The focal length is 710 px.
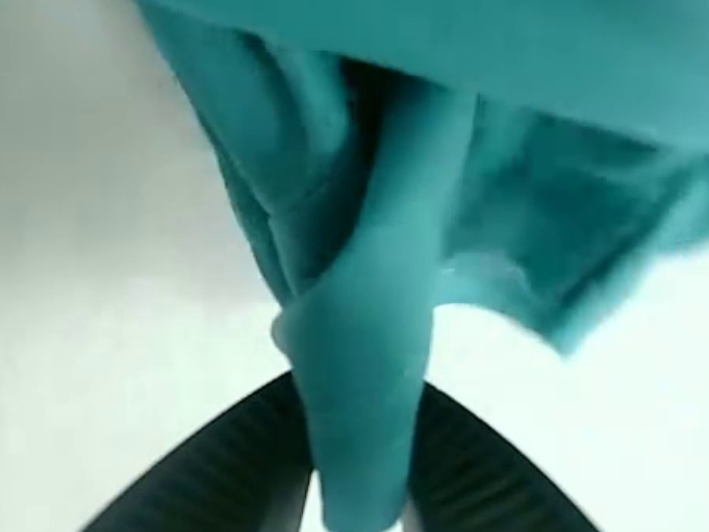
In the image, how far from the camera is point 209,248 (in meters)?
0.147

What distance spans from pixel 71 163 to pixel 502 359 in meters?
0.096

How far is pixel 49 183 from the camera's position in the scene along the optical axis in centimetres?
14.4

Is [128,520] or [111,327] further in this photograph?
[111,327]

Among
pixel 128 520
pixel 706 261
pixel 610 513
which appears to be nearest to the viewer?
pixel 128 520

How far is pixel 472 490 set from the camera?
3.85 inches

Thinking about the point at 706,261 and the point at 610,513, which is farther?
the point at 610,513

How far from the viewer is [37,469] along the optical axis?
176 mm

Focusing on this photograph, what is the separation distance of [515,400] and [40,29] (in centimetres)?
11.9

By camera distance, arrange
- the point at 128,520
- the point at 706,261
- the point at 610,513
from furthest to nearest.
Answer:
1. the point at 610,513
2. the point at 706,261
3. the point at 128,520

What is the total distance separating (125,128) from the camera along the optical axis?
138 millimetres

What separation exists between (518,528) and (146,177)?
0.096 m

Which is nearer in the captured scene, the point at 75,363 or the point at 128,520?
the point at 128,520

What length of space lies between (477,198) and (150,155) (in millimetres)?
63

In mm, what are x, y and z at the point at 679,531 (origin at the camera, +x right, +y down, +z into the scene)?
(80, 65, 170)

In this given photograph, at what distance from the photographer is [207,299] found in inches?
6.00

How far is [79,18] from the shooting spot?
0.128m

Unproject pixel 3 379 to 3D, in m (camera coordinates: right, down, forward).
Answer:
(-0.079, 0.026, 0.165)

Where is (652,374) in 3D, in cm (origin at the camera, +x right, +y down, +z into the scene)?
(6.5, 2.4, 15.2)

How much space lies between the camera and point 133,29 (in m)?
0.129

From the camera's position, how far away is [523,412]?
0.159 meters

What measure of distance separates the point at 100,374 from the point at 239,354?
3.2 cm

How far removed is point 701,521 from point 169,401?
130mm
